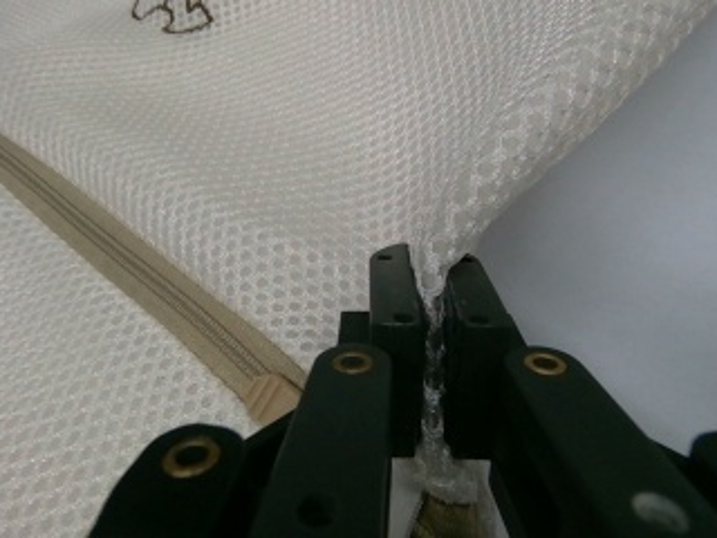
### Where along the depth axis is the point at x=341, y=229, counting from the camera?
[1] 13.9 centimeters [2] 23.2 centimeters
[1]

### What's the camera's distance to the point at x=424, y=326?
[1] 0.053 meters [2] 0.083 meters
[2]

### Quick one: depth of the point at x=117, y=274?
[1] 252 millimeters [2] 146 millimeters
[2]

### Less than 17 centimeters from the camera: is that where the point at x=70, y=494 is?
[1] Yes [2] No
[1]

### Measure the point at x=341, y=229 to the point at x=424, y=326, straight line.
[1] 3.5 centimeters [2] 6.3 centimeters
[2]

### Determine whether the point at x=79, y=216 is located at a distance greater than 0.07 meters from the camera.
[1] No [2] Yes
[2]

